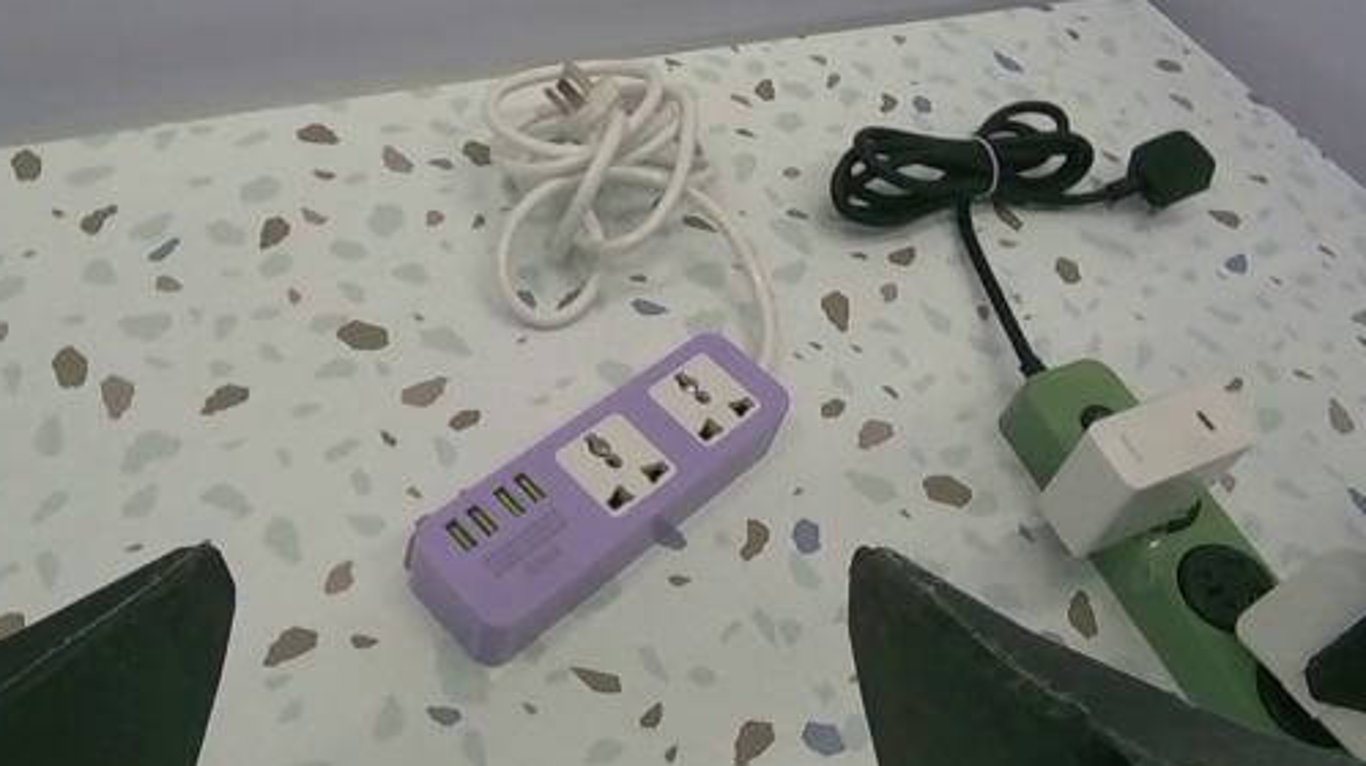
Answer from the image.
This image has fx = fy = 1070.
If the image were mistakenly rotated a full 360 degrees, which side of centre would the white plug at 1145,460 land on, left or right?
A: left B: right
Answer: B
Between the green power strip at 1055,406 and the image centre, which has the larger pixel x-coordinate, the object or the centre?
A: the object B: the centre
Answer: A
